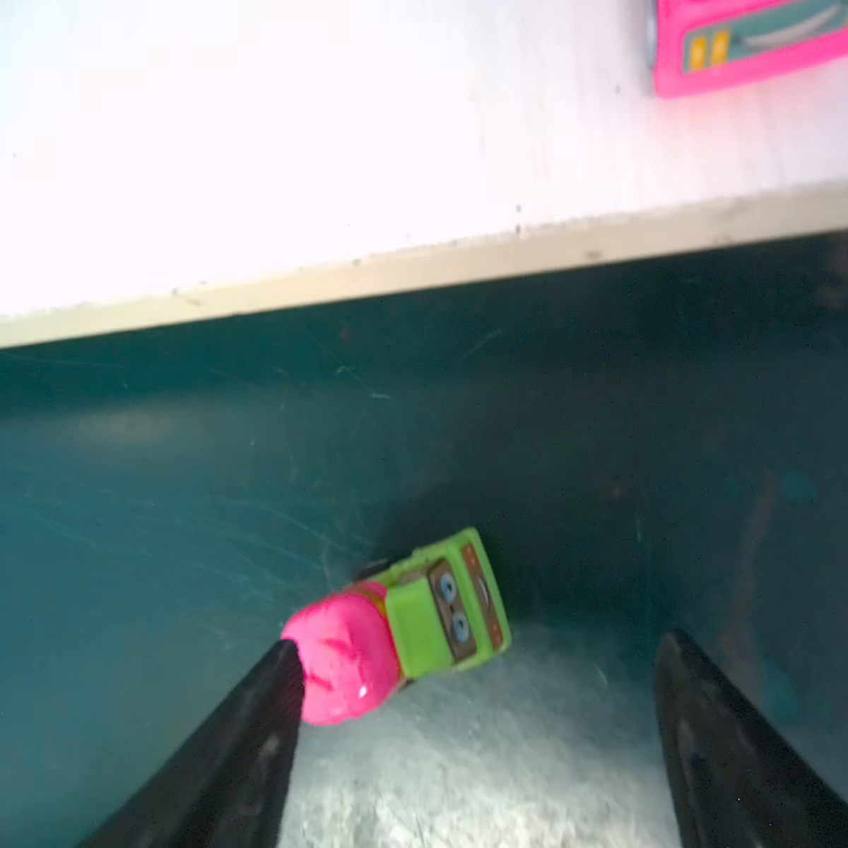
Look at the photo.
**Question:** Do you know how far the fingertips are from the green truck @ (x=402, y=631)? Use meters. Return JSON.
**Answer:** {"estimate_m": 0.021}

